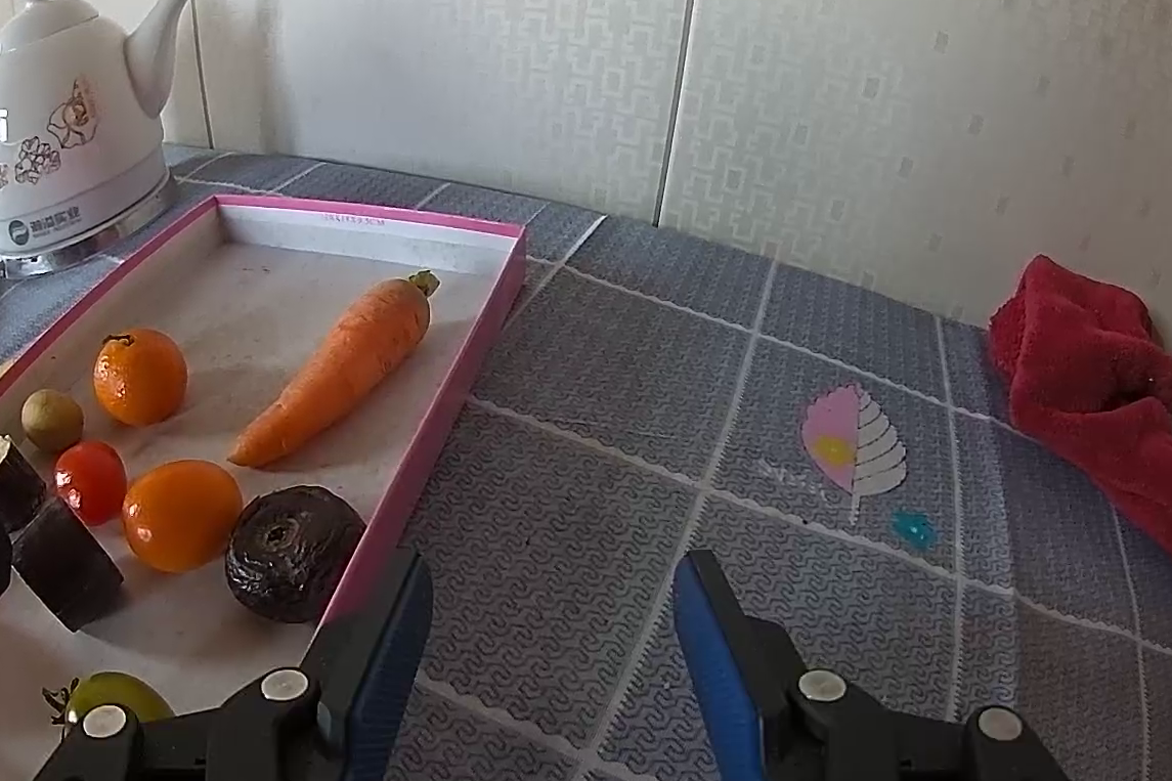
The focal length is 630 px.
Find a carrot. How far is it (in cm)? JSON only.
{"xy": [341, 374], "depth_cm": 21.7}
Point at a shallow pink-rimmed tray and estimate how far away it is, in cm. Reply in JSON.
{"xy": [505, 287], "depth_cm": 26.1}
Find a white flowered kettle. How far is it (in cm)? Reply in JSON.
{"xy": [64, 143], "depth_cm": 26.8}
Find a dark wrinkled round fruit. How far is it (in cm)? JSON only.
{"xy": [295, 553], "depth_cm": 15.8}
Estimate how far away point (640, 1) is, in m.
0.290
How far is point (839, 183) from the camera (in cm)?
31.1
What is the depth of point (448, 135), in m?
0.385
